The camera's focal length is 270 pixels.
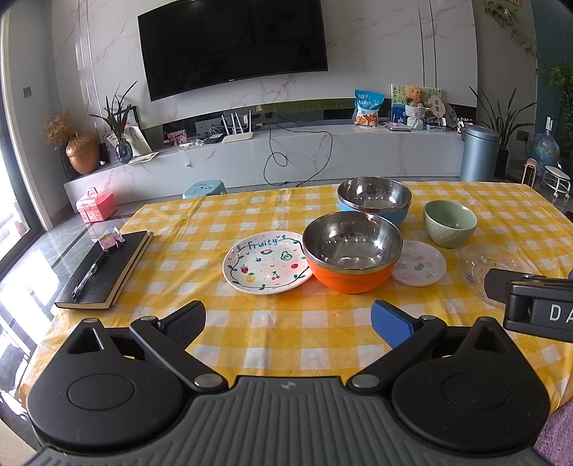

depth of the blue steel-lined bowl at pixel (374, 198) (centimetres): 46.2
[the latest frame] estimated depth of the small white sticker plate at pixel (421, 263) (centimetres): 37.2
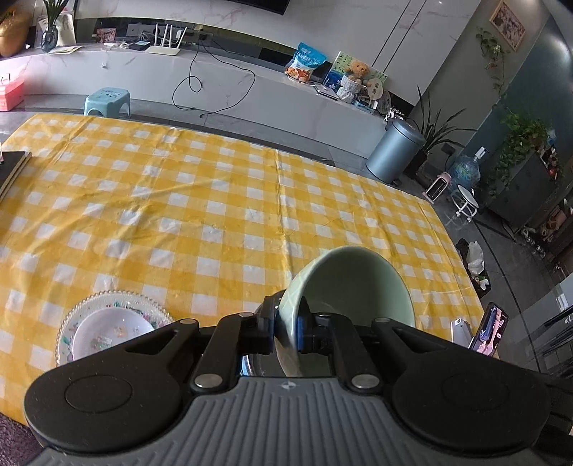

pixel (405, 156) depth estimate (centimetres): 154.9
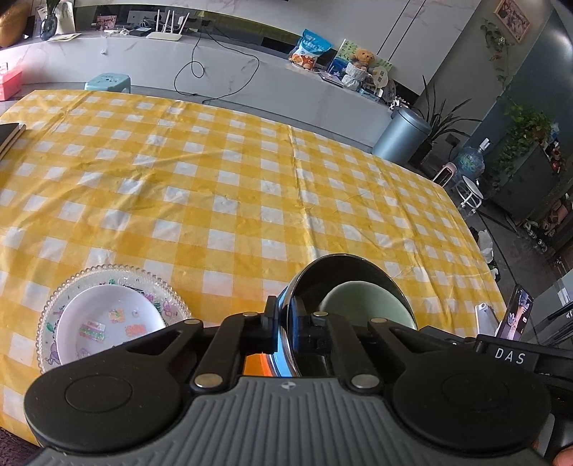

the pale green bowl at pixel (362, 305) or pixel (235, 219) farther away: pixel (235, 219)
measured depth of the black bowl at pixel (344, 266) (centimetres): 19.9
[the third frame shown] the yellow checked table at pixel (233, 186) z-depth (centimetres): 36.3
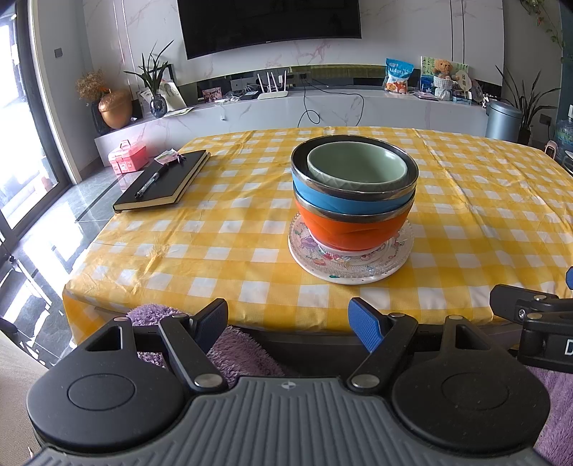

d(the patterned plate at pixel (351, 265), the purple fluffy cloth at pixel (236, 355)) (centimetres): 14.9
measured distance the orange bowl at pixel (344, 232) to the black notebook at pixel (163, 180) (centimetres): 39.4
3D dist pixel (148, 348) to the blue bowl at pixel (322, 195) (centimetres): 18.0
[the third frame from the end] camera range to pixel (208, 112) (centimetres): 143.4
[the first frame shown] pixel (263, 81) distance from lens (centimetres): 156.0
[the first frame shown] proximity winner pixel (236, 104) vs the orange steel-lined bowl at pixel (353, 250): orange steel-lined bowl at pixel (353, 250)
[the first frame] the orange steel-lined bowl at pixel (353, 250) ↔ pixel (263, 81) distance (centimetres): 163.1
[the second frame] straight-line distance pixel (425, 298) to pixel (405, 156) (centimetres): 135.2
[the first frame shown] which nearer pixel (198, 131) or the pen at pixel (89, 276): pen at pixel (89, 276)
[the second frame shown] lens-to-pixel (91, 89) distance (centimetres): 111.6
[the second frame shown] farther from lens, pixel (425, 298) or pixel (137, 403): pixel (425, 298)
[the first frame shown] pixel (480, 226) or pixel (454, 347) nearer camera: pixel (454, 347)
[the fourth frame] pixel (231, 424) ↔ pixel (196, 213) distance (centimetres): 40.3
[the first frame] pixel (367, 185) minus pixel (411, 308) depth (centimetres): 15.9
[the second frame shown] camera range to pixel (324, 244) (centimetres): 45.9
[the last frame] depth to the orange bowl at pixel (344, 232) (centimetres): 24.4
